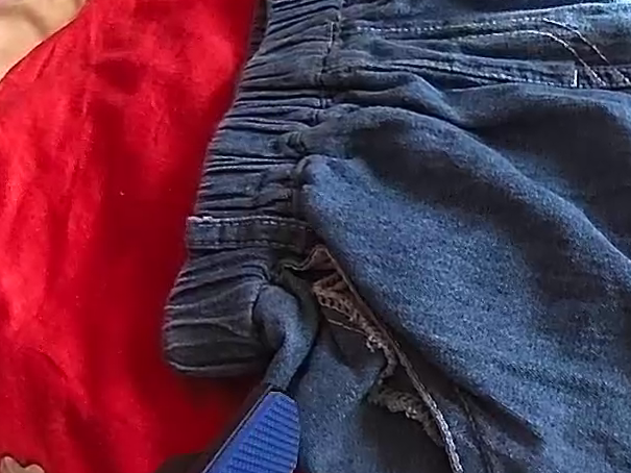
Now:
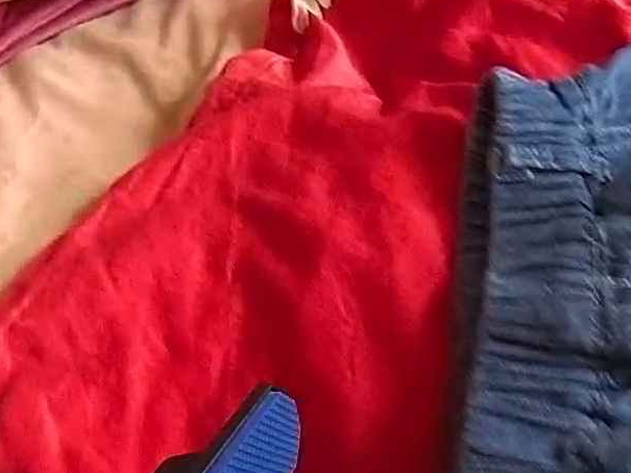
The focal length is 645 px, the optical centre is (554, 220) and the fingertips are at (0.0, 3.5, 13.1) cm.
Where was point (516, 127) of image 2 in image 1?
out of view
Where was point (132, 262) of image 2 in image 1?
[16, 112]
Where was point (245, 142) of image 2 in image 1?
[101, 25]
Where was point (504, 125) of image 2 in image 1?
out of view
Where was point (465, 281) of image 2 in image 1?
[241, 70]
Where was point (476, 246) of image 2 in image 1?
[252, 50]
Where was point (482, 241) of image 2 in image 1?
[257, 46]
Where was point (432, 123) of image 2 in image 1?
out of view
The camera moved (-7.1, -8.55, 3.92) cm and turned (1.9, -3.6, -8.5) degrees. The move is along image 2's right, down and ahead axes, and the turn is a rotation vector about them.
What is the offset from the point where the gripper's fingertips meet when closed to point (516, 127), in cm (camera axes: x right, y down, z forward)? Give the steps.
In image 1: out of view, so can't triangulate
Depth by eye ≈ 21.8 cm
Right of the camera = (x - centre x) · depth / focal length = (516 - 554) · 21.8 / 645 = -1.3 cm
Down from the camera = (y - centre y) · depth / focal length = (127 - 220) · 21.8 / 645 = -3.1 cm
Offset = (right, down, depth) - fingertips = (-1.3, -3.1, 21.8) - (0.0, 3.5, 13.1) = (-1.3, -6.6, 8.7) cm
Between the fingers? no
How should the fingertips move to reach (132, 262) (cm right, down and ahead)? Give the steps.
In image 1: (16, 112)
Lens distortion: too large to triangulate
Depth by eye ≈ 17.9 cm
Right of the camera ≈ -13.9 cm
Down from the camera ≈ 1.4 cm
Offset = (right, down, depth) - fingertips = (-13.9, 1.4, 17.9) - (0.0, 3.5, 13.1) = (-13.9, -2.1, 4.8) cm
Between the fingers? no
